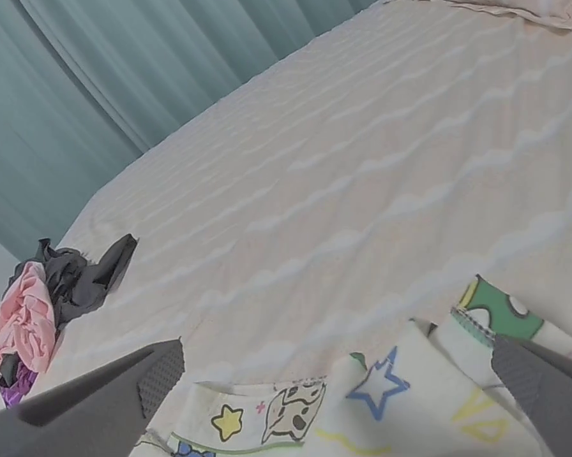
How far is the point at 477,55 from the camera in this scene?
1.038 ft

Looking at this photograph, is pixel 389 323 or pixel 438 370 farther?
pixel 389 323

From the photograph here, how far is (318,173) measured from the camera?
35.6 centimetres

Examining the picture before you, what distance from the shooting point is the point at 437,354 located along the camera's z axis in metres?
0.120

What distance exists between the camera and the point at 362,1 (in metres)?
1.221

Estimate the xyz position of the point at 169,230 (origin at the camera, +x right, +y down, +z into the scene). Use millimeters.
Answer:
(-186, 6, 524)

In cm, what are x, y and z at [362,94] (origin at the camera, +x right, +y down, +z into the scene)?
(10.6, -18.9, 43.2)

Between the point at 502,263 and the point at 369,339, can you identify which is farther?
the point at 369,339

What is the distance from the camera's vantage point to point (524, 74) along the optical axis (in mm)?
243

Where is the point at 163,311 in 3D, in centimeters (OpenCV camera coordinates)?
(-13.7, 9.4, 36.1)

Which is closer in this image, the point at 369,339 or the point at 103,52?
the point at 369,339

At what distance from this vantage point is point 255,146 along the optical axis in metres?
0.550

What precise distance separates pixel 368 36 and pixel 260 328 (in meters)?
0.665

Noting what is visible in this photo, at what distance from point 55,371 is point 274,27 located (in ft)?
4.572

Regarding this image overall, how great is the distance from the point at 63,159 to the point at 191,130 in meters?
1.132

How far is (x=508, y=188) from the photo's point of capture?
189 mm

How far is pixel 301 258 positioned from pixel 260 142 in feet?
1.074

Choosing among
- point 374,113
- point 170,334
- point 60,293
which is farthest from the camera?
point 60,293

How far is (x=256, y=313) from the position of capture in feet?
0.881

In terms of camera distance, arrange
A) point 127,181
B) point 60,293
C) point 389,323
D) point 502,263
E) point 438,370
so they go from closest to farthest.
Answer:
point 438,370 < point 502,263 < point 389,323 < point 60,293 < point 127,181

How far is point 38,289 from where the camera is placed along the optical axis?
55.6cm

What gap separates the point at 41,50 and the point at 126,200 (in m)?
1.154

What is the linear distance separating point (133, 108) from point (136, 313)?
142.3 centimetres
